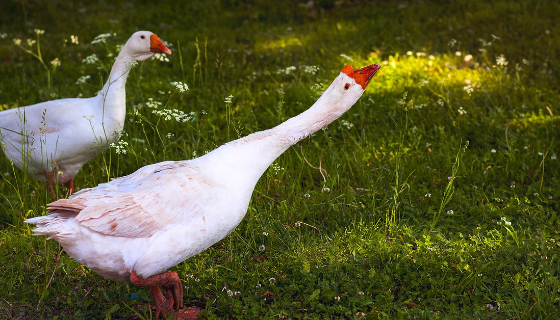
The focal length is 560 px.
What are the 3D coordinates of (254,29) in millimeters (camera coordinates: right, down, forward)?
(-397, -2009, 8543)

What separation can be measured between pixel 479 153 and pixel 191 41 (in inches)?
174

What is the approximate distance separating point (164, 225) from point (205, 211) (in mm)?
254

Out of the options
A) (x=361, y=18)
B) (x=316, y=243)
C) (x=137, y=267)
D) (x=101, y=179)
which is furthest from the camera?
(x=361, y=18)

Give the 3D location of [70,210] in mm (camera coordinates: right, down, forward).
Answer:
(-1240, 300, 3276)

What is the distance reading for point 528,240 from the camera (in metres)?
3.94

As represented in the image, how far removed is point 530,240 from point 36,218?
10.7ft

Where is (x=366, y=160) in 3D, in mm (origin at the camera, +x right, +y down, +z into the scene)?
(798, 7, 5122)

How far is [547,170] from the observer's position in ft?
16.2

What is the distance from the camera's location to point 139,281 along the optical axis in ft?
10.3

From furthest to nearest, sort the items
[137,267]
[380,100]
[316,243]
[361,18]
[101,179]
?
[361,18], [380,100], [101,179], [316,243], [137,267]

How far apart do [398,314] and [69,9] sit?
8.36 meters

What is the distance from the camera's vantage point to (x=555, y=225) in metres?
4.25

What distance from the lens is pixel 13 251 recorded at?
409 cm

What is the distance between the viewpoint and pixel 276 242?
13.8 feet

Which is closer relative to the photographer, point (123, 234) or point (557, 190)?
point (123, 234)

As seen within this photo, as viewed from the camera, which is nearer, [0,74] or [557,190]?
[557,190]

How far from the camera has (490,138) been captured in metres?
5.48

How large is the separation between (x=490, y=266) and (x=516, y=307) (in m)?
0.39

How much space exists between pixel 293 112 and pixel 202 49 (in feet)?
6.58

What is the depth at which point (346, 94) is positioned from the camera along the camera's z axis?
137 inches

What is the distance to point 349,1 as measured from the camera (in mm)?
9438

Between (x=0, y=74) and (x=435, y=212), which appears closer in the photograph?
(x=435, y=212)
